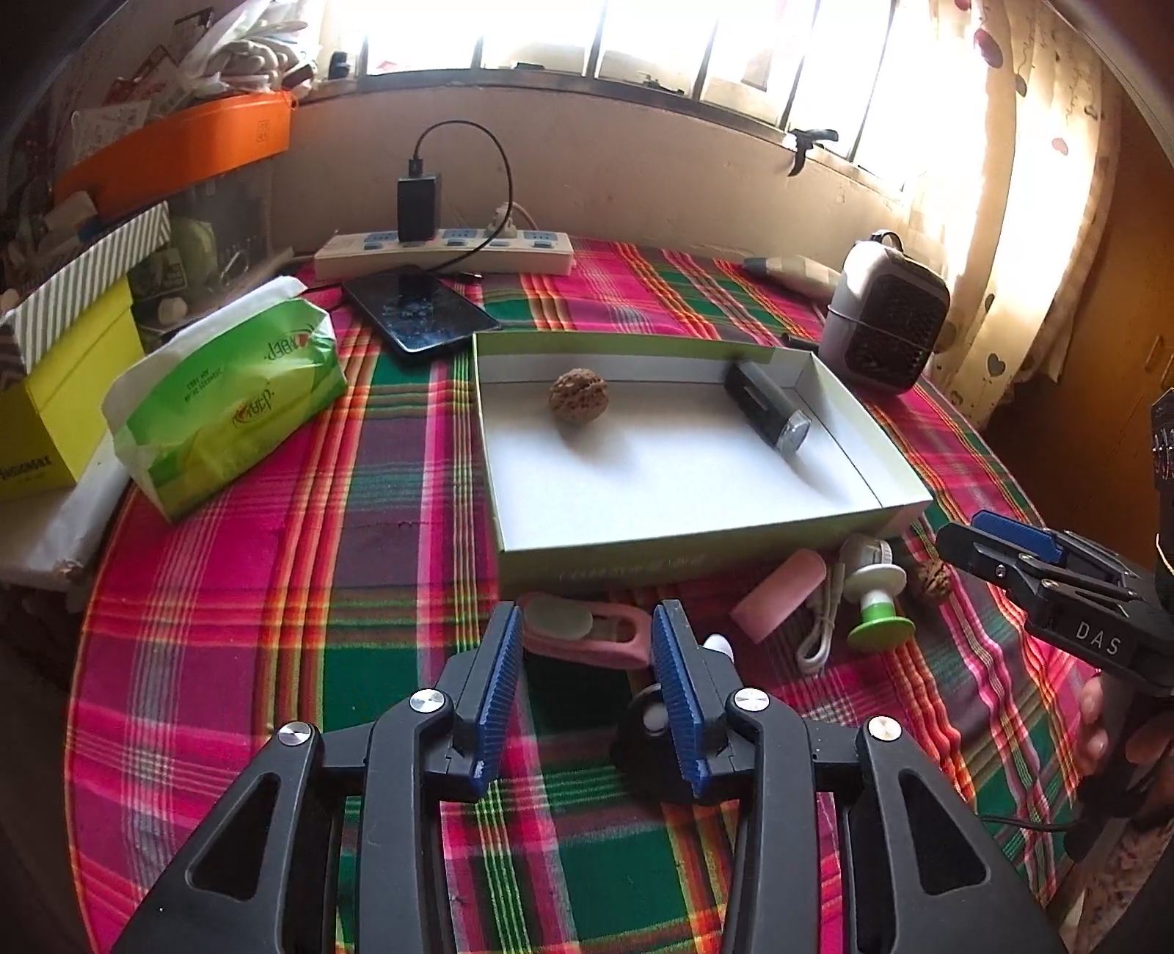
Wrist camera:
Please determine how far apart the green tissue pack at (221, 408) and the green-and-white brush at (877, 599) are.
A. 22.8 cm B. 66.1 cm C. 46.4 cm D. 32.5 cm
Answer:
D. 32.5 cm
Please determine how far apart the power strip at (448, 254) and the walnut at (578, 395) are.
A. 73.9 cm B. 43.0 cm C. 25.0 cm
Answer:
C. 25.0 cm
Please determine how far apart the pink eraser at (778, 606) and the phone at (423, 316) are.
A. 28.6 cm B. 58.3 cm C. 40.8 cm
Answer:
A. 28.6 cm
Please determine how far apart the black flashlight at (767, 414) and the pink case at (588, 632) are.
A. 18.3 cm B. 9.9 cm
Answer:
A. 18.3 cm
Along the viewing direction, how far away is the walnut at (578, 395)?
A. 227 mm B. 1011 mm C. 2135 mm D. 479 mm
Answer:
A. 227 mm
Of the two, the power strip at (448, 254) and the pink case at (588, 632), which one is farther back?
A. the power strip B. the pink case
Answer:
A. the power strip
